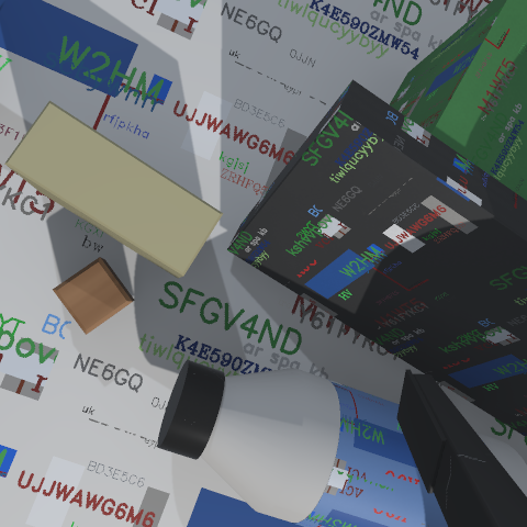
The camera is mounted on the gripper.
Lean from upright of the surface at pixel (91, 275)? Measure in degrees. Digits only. 88
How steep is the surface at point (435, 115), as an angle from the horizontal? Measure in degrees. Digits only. 89
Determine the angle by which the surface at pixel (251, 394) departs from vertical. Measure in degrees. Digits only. 37
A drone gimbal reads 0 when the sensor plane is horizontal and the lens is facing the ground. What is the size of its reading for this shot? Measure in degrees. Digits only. 13
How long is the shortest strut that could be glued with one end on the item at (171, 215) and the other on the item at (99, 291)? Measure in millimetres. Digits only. 9
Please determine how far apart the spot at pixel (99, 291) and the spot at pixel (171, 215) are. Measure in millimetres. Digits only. 42
